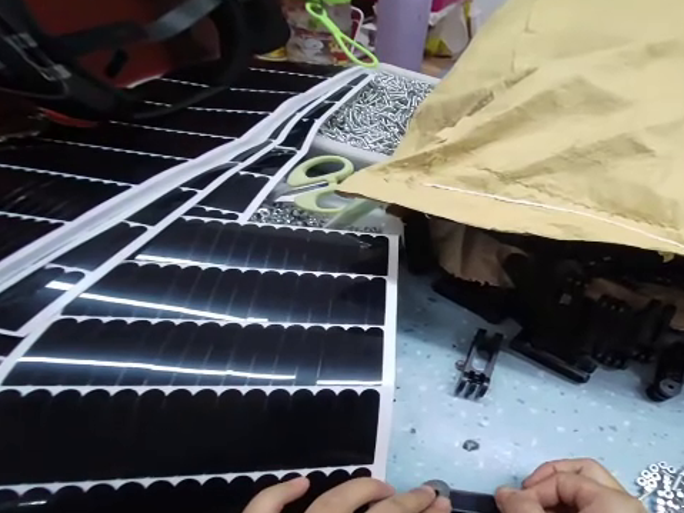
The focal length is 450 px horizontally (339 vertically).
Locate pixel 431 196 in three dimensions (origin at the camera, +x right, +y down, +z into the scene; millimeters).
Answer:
(57, -51, 289)

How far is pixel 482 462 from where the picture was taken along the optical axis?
10.64 inches

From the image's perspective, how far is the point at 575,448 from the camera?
273mm

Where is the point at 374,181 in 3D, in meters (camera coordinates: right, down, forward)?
(0.024, -0.063, 0.303)

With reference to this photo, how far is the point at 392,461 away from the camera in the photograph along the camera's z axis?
0.910ft

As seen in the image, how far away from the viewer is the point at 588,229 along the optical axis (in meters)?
0.237

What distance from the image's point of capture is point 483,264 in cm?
39.4

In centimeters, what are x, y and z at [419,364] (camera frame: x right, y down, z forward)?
(5.8, 10.9, 33.5)

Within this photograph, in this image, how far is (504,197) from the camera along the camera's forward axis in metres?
0.282

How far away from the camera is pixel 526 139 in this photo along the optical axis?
0.942 feet

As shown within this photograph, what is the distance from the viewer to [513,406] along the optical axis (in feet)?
0.992

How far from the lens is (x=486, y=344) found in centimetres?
33.7
